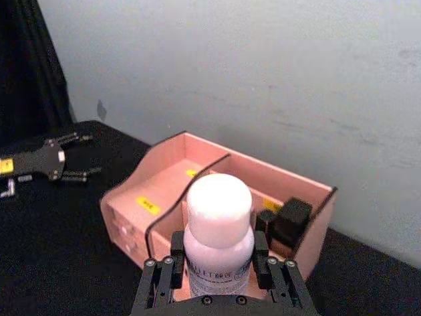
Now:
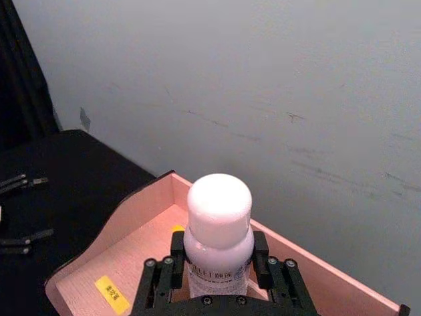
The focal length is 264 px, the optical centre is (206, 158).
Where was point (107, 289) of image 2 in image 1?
[144, 202]
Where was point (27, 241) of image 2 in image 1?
[84, 173]
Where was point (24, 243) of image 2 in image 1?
[82, 174]
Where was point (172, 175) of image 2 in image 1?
[185, 134]
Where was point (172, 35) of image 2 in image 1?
[184, 34]
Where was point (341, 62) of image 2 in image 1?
[298, 47]
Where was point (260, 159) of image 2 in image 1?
[249, 123]
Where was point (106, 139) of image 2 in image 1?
[121, 127]
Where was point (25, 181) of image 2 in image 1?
[77, 137]
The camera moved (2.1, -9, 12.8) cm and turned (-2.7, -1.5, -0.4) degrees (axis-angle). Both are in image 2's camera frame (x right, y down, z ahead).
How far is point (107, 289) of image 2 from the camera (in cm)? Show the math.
In image 1: (144, 202)
Lens distortion: small
Without the rotation = (144, 202) rotated by (2.7, 1.5, 0.4) degrees = (151, 189)
Shift in y = 189 - 289 = -100 px
Pixels from centre = 189 - 158 = 31 px
Depth = (focal length · move down - pixels from centre · move ahead) / shift = (264 · (-9) - 31 · 12.8) / (-100) = (-2376 - 396.8) / (-100) = -2772.8 / (-100) = 27.7 cm
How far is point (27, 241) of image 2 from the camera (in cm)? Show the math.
In image 1: (84, 173)
Lens distortion: small
Without the rotation = (84, 173) rotated by (2.7, 1.5, 0.4) degrees = (92, 160)
Shift in y = 160 - 241 = -81 px
Pixels from centre = 160 - 158 = 2 px
Depth = (focal length · move down - pixels from centre · move ahead) / shift = (264 · (-9) - 2 · 12.8) / (-81) = (-2376 - 25.6) / (-81) = -2401.6 / (-81) = 29.6 cm
